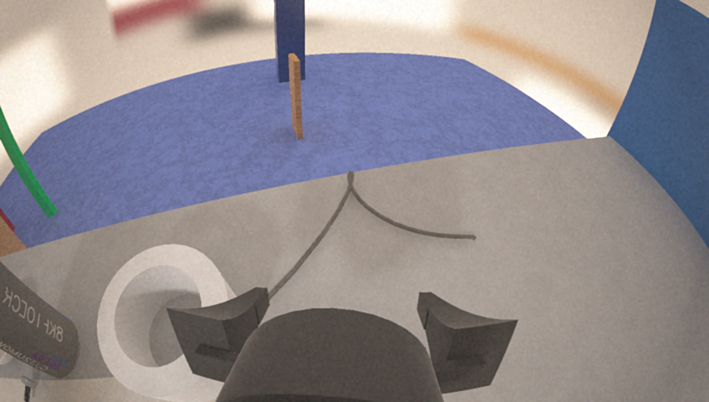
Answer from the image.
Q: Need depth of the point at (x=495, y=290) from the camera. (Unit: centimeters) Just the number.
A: 21.0
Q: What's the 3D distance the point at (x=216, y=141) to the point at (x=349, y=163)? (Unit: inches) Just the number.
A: 43.5
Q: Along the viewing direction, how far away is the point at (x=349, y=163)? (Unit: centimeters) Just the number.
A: 175.7
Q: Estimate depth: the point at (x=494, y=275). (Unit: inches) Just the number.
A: 8.7
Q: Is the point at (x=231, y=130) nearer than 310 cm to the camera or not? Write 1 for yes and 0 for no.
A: 1
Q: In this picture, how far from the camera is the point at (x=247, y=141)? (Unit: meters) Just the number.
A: 1.888
